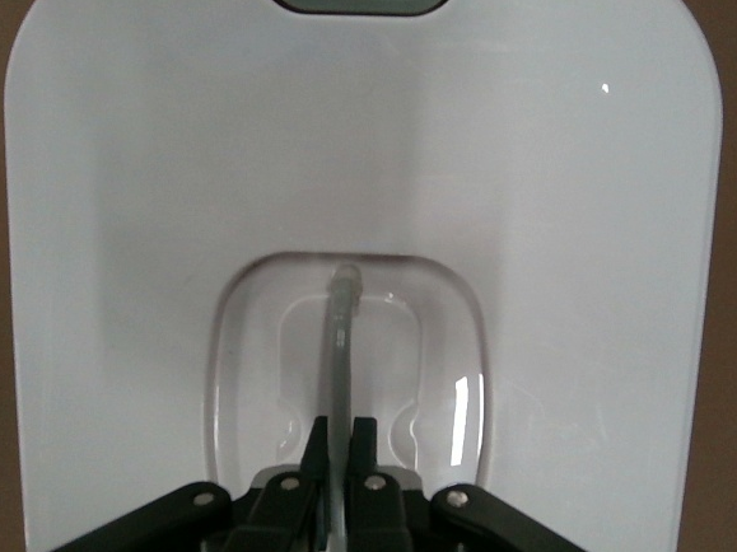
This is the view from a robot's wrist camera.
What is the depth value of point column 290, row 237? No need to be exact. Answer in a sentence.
The depth at point column 290, row 237 is 6 inches.

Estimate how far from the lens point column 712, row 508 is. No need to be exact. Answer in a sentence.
From the viewpoint of this photo, point column 712, row 508 is 7 inches away.

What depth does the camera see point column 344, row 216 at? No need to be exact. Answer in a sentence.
Point column 344, row 216 has a depth from the camera of 6 inches.

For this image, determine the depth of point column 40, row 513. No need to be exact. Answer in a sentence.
The camera sees point column 40, row 513 at a depth of 7 inches.

